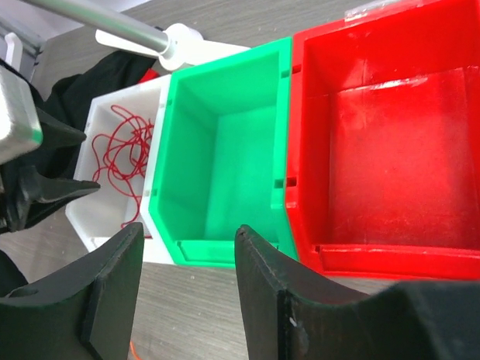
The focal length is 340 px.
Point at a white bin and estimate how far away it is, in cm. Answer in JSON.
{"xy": [98, 212], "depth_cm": 38.5}
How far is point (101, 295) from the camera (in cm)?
8.1
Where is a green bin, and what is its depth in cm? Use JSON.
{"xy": [217, 193], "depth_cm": 35.0}
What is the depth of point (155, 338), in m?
0.342
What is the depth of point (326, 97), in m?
0.301
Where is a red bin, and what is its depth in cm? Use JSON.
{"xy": [406, 158], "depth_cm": 26.0}
